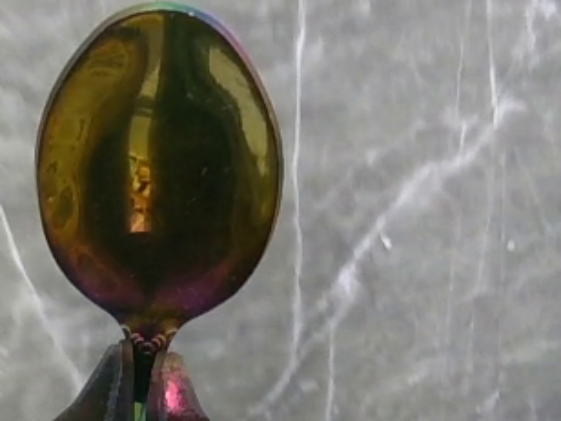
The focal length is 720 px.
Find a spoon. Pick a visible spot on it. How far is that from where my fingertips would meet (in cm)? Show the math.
Where the fingertips would meet: pixel (149, 364), depth ≈ 14.9 cm
Spoon: pixel (157, 161), depth ≈ 12.8 cm
Forward = object depth − fingertip depth = 12.8 − 14.9 = -2.1 cm
Right of the fingertips ≈ 0.2 cm
Down from the fingertips ≈ -3.9 cm
Total distance = √(forward² + right² + down²) = √((-2.1)² + 0.2² + (-3.9)²) = 4.4 cm
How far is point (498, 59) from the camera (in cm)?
39.1
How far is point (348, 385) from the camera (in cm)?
35.2
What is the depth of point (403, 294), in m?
0.364
